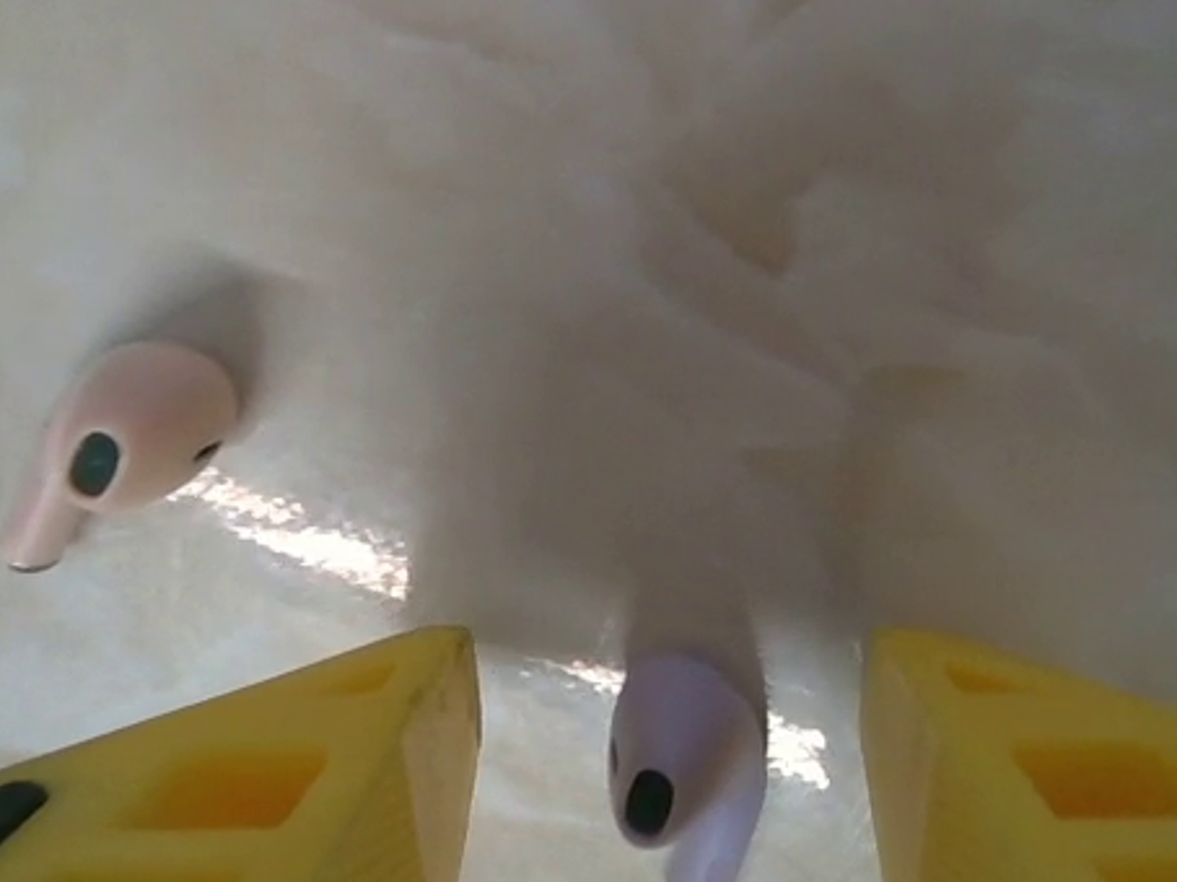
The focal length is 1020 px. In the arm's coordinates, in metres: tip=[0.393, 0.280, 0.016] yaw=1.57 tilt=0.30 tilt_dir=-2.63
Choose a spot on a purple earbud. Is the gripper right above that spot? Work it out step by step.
Purple earbud: at (685, 748)
Spot straight below the gripper: (671, 676)
Offset right in the picture: about 0.002 m
Offset up in the picture: about -0.002 m
Picture right, in the arm's axes = (cos(yaw), sin(yaw)) = (cos(1.57), sin(1.57)) = (0.001, 1.000)
Picture up, in the arm's axes = (-sin(yaw), cos(yaw)) = (-1.000, 0.001)
Move = offset right * picture right + offset up * picture up = 0.002 * (0.001, 1.000) + (-0.002) * (-1.000, 0.001) = (0.002, 0.002) m
Target = tip + move = (0.393, 0.280) + (0.002, 0.002) = (0.395, 0.282) m
Distance to move = sqrt(0.002^2 + 0.002^2) = 0.003 m
Lined up (within 0.02 m)? 0.003 < 0.02, so yes
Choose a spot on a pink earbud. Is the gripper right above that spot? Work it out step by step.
Pink earbud: at (120, 437)
Spot straight below the gripper: (671, 676)
Offset right in the picture: about -0.044 m
Offset up in the picture: about 0.025 m
Picture right, in the arm's axes = (cos(yaw), sin(yaw)) = (cos(1.57), sin(1.57)) = (0.001, 1.000)
Picture up, in the arm's axes = (-sin(yaw), cos(yaw)) = (-1.000, 0.001)
Move = offset right * picture right + offset up * picture up = -0.044 * (0.001, 1.000) + 0.025 * (-1.000, 0.001) = (-0.025, -0.044) m
Target = tip + move = (0.393, 0.280) + (-0.025, -0.044) = (0.368, 0.236) m
Distance to move = sqrt((-0.025)^2 + (-0.044)^2) = 0.051 m
Lined up (within 0.02 m)? 0.051 >= 0.02, so no
